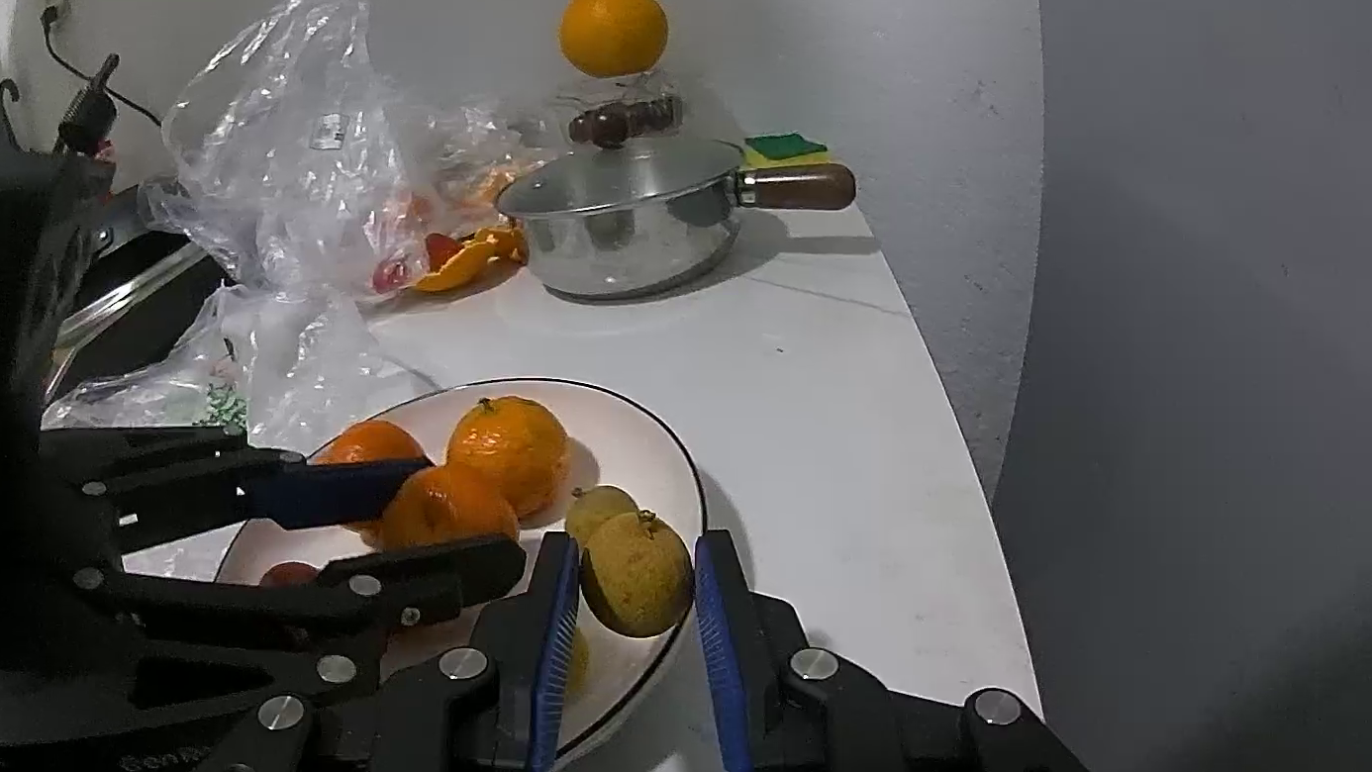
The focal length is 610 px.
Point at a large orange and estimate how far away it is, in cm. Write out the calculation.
Pixel: (508, 439)
Edges: (467, 414), (562, 483)
Span in the image = sqrt((562 - 467)^2 + (483 - 414)^2) = 117 px
Real span: about 4.1 cm
Distance = focal length * real span / span in the image = 610 * 4.1 / 117 = 21.4 cm
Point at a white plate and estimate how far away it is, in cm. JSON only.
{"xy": [624, 448], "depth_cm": 21.8}
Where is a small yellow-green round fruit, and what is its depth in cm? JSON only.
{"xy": [635, 560], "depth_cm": 11.6}
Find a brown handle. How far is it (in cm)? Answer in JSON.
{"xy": [805, 185], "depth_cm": 33.9}
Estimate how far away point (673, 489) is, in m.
0.190
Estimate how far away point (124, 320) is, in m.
0.401
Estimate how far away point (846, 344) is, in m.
0.287
